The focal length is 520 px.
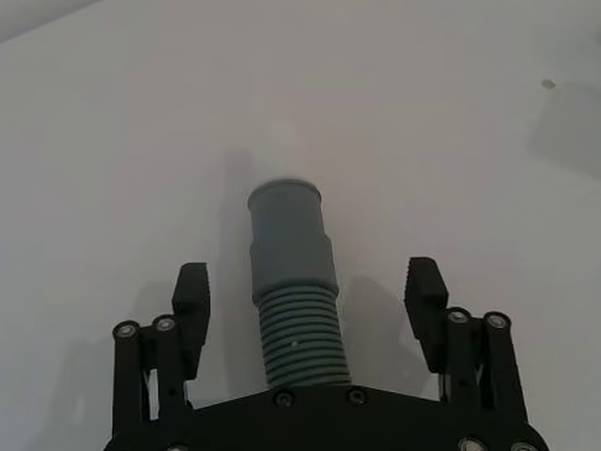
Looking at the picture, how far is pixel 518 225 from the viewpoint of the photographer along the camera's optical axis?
0.195m

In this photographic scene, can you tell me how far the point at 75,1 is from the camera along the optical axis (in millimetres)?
253

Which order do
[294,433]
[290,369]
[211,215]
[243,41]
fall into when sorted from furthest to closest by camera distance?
[243,41] > [211,215] > [290,369] > [294,433]

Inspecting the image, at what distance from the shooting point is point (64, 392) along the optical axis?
14.7 cm

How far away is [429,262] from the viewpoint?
16.0 centimetres

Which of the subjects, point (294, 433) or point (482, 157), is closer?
point (294, 433)

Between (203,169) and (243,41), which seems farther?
(243,41)

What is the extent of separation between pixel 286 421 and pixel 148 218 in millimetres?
97

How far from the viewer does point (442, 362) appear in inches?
5.53

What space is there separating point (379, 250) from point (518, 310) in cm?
5.1

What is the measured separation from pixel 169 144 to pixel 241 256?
0.181 ft

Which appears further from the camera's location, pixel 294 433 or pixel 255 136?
pixel 255 136

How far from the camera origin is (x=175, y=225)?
178 millimetres

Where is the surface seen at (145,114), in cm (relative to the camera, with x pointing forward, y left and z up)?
(20.2, 6.1, 4.4)

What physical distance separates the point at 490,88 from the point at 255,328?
0.155 metres

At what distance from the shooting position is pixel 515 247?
0.190 m

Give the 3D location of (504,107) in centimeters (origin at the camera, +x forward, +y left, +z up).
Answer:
(22.8, -9.1, 5.2)

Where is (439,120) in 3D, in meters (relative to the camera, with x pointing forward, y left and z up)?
(0.218, -0.059, 0.044)

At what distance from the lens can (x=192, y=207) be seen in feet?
0.598

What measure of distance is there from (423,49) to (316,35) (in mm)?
51

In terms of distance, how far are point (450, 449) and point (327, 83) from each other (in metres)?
0.160

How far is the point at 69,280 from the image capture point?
164 millimetres

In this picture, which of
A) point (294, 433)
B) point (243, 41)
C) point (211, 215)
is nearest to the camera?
point (294, 433)
